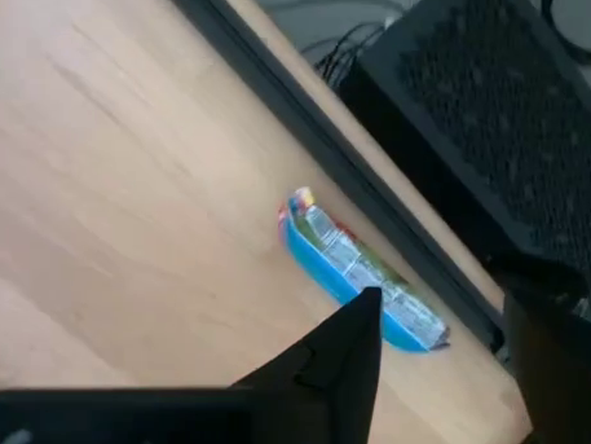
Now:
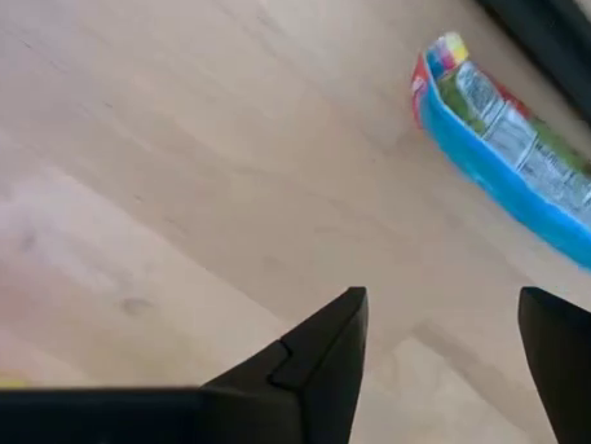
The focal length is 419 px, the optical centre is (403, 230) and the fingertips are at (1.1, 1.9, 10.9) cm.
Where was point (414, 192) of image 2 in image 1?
[276, 291]
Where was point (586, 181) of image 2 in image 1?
[393, 286]
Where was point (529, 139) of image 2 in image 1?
[355, 256]
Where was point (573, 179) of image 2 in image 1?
[385, 284]
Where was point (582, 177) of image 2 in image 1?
[391, 283]
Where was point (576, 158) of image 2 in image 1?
[388, 270]
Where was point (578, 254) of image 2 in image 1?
[390, 336]
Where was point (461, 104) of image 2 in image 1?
[309, 231]
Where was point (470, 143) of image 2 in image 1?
[314, 256]
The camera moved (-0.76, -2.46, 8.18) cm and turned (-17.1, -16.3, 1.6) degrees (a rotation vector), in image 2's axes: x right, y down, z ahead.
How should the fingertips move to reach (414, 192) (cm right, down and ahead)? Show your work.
Match in image 1: (276, 291)
Lens distortion: small
Corrected for the turn = (276, 291) rotated by (17.1, 16.3, -1.6) degrees = (400, 166)
Parallax in y = 166 - 192 = -26 px
Pixels from centre = 166 - 230 = -64 px
Depth = (focal length · move down - pixels from centre · move ahead) / parallax = (419 · (-2.46) - (-64) · 8.18) / (-26) = (-1030.74 - (-523.52)) / (-26) = -507.22 / (-26) = 19.5 cm
Right of the camera = (x - centre x) · depth / focal length = (414 - 403) · 19.5 / 419 = 0.5 cm
Down from the camera = (y - centre y) · depth / focal length = (192 - 230) · 19.5 / 419 = -1.8 cm
Offset = (right, down, depth) - fingertips = (0.5, -1.8, 19.5) - (1.1, 1.9, 10.9) = (-0.6, -3.7, 8.6) cm
Between the fingers? no
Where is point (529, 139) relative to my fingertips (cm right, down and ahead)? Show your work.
Match in image 1: (355, 256)
Lens distortion: small
Corrected for the turn = (355, 256) rotated by (17.1, 16.3, -1.6) degrees = (475, 128)
Parallax in x = 475 - 529 = -54 px
Pixels from centre = 475 - 403 = 72 px
Depth = (focal length · move right - pixels from centre · move ahead) / parallax = (419 · (-0.76) - 72 · 8.18) / (-54) = (-318.44 - 588.96) / (-54) = -907.4 / (-54) = 16.8 cm
Right of the camera = (x - centre x) · depth / focal length = (529 - 403) · 16.8 / 419 = 5.1 cm
Down from the camera = (y - centre y) · depth / focal length = (139 - 230) · 16.8 / 419 = -3.6 cm
Offset = (right, down, depth) - fingertips = (5.1, -3.6, 16.8) - (1.1, 1.9, 10.9) = (4.0, -5.5, 5.9) cm
Between the fingers? no
